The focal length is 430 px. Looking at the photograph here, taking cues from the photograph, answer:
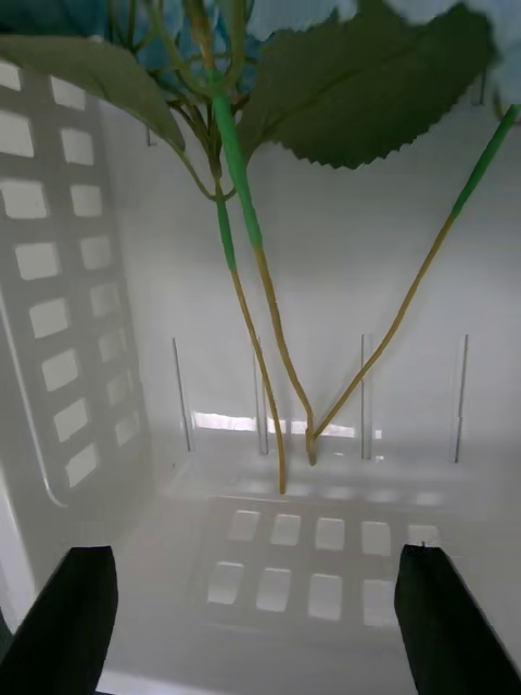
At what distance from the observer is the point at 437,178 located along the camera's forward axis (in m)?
0.198

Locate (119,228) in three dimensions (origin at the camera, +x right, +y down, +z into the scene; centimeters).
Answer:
(-7.8, -6.8, 24.0)

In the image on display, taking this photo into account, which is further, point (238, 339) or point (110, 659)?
point (238, 339)

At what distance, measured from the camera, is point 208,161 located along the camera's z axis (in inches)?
8.62

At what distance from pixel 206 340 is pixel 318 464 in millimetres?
100

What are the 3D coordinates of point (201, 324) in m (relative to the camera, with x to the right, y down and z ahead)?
(-0.033, -0.014, 0.247)

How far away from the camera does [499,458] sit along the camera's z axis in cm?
22.9

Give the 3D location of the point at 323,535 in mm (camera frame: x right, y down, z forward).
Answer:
(37, 105, 236)

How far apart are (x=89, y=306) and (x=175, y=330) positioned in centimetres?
5.1

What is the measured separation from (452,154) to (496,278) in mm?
62

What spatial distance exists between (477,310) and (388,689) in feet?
0.553

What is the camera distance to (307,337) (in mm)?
235

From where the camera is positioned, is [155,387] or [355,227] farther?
[155,387]

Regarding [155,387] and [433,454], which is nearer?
[433,454]

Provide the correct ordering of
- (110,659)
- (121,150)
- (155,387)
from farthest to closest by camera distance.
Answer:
(155,387)
(121,150)
(110,659)

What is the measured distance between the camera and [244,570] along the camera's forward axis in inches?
8.63

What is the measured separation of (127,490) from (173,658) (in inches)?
3.82

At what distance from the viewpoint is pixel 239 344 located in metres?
0.245

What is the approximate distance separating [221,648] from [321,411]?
12.5 centimetres

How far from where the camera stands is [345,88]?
0.628ft

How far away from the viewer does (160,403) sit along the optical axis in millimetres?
269

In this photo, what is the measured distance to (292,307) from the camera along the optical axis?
0.762ft

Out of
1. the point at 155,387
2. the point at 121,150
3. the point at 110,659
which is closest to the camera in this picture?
the point at 110,659
